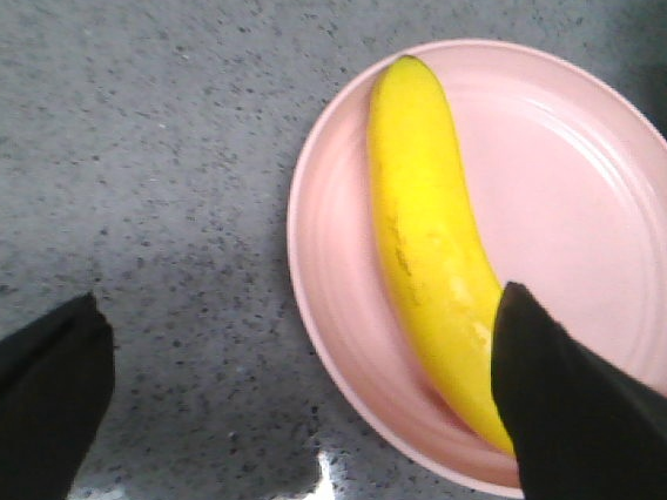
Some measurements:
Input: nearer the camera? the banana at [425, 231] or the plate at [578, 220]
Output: The banana.
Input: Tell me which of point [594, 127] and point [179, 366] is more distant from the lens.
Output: Point [594, 127].
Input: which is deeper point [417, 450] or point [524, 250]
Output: Point [524, 250].
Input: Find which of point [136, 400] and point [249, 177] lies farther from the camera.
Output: Point [249, 177].
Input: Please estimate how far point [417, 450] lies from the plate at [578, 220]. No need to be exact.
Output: 14 centimeters.
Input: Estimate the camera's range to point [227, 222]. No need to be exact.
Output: 24 centimeters.
